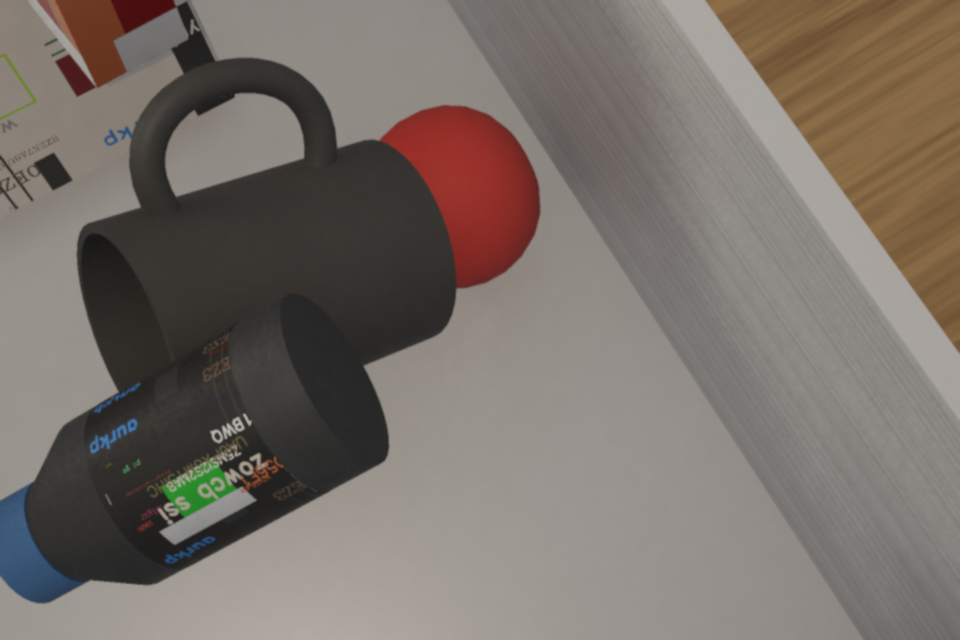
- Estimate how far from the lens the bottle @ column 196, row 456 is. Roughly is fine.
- approximately 299 mm
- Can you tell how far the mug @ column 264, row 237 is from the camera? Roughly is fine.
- approximately 355 mm
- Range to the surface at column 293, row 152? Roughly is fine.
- approximately 484 mm
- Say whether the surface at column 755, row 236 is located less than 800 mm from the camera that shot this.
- yes
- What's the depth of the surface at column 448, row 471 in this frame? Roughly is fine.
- approximately 448 mm
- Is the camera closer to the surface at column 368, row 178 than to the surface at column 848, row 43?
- yes
